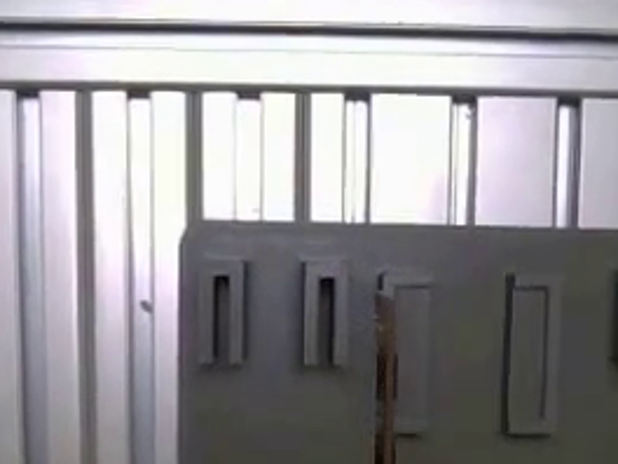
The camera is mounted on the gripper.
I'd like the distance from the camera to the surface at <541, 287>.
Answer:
It's 33.0 centimetres away.
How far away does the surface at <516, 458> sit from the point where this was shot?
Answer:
Looks like 33.7 centimetres.
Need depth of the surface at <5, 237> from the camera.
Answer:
It's roughly 34.0 centimetres from the lens.
